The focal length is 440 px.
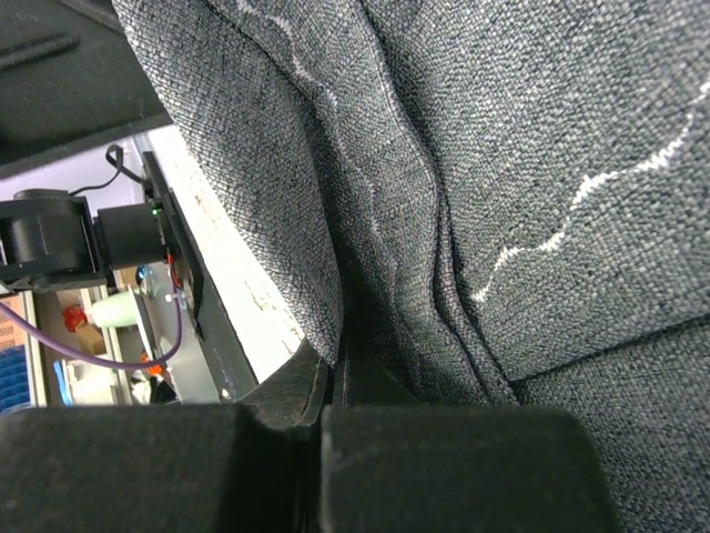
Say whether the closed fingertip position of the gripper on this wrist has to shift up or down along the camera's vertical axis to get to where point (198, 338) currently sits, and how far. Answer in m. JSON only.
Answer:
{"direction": "down", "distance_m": 0.054}

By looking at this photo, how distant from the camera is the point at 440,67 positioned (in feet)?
0.289

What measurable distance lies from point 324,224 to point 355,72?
0.038 meters

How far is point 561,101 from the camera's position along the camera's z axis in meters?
0.070

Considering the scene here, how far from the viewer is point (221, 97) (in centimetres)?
9.5

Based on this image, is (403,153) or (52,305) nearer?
(403,153)

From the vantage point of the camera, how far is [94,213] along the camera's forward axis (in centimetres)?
51.5

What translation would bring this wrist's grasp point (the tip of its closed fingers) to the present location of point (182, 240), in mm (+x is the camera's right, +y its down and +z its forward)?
(-157, -46, 254)

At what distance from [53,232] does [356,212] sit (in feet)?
1.193

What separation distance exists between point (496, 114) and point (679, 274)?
40 millimetres

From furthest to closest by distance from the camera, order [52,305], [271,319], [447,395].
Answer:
1. [52,305]
2. [271,319]
3. [447,395]

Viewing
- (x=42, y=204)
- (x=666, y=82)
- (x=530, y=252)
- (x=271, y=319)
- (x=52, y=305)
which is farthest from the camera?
(x=52, y=305)

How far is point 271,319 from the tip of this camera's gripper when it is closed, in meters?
0.102

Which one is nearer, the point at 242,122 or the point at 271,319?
the point at 242,122

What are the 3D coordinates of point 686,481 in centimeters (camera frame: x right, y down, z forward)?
(5.3, 3.4, 7.0)

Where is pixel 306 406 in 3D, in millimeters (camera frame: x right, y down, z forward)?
(-9, 24, 76)

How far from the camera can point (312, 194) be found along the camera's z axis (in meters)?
0.111

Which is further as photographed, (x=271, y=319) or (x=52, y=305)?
(x=52, y=305)

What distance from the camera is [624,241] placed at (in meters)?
0.067

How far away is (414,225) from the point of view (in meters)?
0.102

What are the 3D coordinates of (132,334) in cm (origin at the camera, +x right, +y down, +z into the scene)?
(-126.7, 37.0, 242.9)

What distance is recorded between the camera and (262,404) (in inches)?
3.00

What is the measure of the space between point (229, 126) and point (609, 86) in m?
0.073

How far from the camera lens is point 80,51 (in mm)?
98

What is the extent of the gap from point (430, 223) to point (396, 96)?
29 mm

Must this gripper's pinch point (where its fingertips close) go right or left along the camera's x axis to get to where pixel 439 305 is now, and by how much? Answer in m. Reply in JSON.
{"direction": "right", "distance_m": 0.025}
